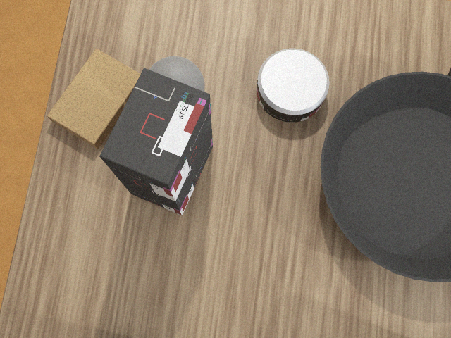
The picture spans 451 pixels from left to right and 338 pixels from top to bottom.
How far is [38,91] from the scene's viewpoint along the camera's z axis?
63.76 inches

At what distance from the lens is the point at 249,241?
2.001 ft

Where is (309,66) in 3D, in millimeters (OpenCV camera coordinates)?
(100, -121, 626)

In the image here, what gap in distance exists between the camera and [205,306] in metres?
0.592

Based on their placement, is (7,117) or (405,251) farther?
(7,117)

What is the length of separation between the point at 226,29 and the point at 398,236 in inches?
13.01

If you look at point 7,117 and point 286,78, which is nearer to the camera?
point 286,78

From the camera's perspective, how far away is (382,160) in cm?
63.0

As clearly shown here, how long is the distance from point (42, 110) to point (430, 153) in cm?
127.0

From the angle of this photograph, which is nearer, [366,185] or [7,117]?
[366,185]

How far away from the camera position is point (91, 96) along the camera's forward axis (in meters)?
0.629

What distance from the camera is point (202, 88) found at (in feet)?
1.990

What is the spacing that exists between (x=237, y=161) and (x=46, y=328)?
28.6 cm

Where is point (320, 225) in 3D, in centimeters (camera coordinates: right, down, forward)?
(11.0, 6.6, 61.5)

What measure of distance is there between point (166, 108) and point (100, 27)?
26.5cm

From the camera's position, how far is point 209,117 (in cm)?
52.6

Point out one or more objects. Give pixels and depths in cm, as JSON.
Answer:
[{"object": "can", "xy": [292, 85], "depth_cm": 62.0}]

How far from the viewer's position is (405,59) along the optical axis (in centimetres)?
66.7
